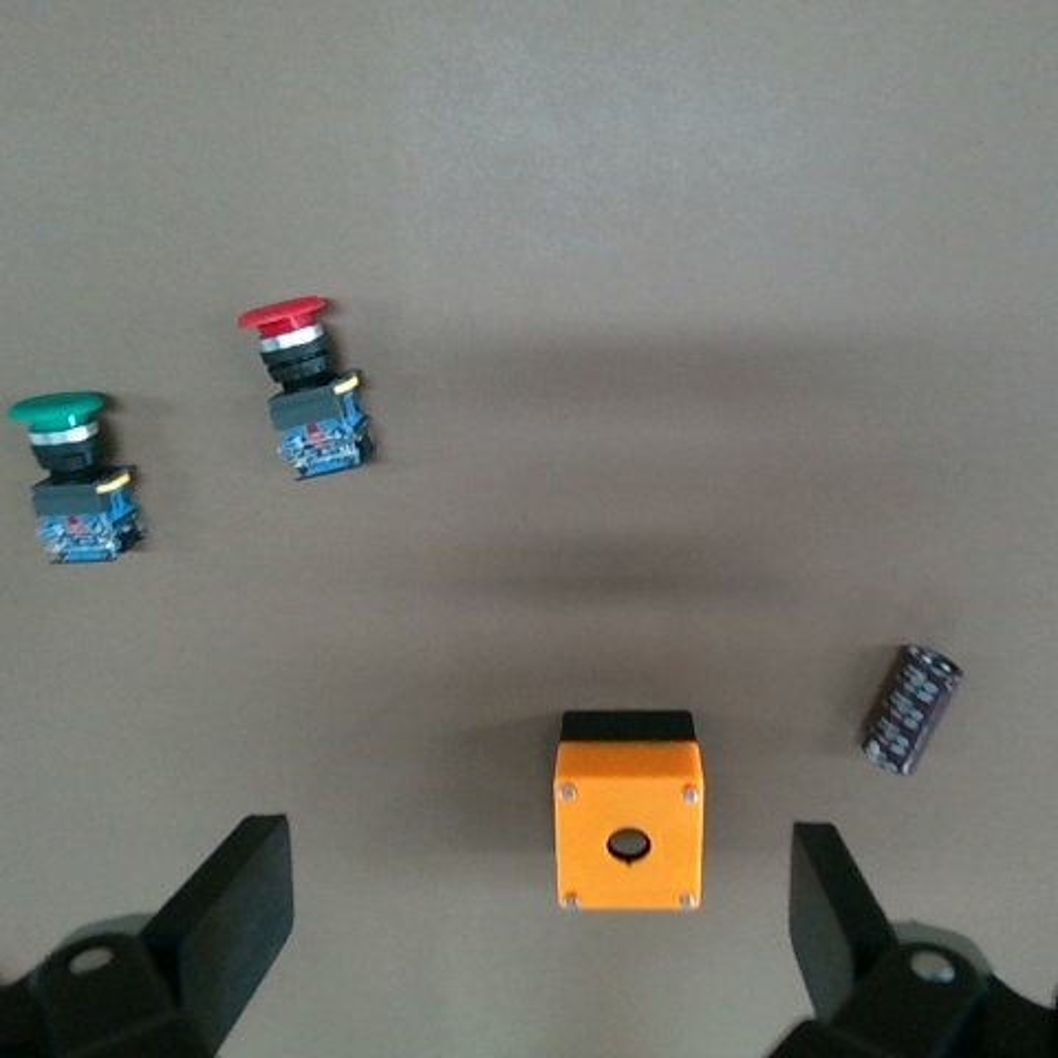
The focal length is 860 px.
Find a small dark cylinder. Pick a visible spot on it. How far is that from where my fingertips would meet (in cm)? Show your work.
Where the fingertips would meet: pixel (548, 843), depth ≈ 16.4 cm
Small dark cylinder: pixel (911, 708), depth ≈ 43.6 cm
Forward = object depth − fingertip depth = 43.6 − 16.4 = 27.2 cm
Right of the fingertips ≈ 16.8 cm
Down from the fingertips ≈ 3.1 cm
Distance = √(forward² + right² + down²) = √(27.2² + 16.8² + 3.1²) = 32.1 cm
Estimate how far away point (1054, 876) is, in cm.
49.8
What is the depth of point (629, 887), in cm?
42.7
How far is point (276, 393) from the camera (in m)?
0.41
